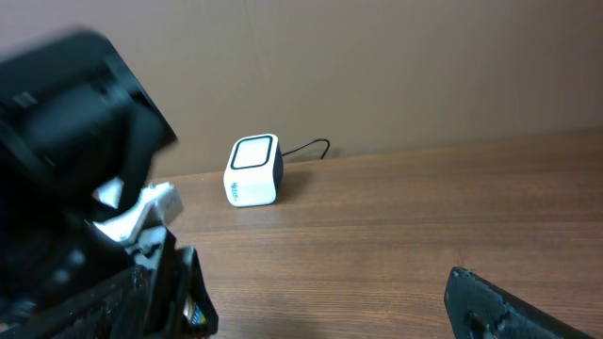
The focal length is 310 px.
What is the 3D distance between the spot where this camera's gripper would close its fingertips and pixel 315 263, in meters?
0.292

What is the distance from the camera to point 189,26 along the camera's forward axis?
0.599 metres

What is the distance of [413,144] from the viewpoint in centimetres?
61.4

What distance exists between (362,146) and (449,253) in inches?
12.97

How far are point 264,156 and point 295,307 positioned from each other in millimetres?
279

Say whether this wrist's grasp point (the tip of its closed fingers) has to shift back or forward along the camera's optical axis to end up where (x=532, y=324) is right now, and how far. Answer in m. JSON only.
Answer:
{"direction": "back", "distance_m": 0.034}

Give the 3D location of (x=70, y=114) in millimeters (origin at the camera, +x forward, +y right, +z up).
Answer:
(127, -96, 23)

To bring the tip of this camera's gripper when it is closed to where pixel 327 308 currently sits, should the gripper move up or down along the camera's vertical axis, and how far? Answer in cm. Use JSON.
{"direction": "down", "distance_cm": 10.8}

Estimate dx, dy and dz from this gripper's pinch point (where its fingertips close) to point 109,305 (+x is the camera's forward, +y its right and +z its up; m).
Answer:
(-0.020, -0.047, 0.001)

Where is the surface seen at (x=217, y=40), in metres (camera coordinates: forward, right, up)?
(0.601, -0.161, 0.253)

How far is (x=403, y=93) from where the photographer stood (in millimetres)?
574

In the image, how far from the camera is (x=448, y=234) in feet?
1.208

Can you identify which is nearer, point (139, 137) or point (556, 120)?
point (139, 137)

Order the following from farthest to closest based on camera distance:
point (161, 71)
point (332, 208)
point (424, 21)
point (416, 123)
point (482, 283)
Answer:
point (161, 71) → point (416, 123) → point (424, 21) → point (332, 208) → point (482, 283)

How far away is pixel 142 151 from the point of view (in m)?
0.148

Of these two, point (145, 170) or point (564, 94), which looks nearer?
point (145, 170)

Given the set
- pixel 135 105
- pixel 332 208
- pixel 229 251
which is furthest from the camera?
pixel 332 208

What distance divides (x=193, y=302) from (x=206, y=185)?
17.41 inches

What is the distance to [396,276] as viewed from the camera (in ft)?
1.078

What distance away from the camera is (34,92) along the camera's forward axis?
0.406 ft

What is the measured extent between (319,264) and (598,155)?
0.449 metres

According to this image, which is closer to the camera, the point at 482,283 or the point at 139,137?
the point at 482,283

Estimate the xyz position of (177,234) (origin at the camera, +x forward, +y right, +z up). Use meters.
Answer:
(0.500, -0.199, -0.109)

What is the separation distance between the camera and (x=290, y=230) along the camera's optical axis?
1.466 feet

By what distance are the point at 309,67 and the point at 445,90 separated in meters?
0.255

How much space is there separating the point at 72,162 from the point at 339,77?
518mm

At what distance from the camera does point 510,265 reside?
310 mm
